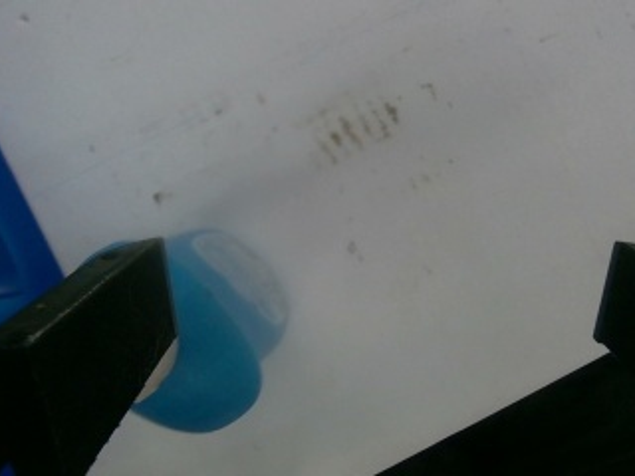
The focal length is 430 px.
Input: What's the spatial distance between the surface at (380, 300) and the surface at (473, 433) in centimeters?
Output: roughly 12.6 centimetres
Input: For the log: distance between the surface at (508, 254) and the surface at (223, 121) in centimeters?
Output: roughly 23.4 centimetres
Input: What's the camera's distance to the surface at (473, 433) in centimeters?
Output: roughly 32.2 centimetres
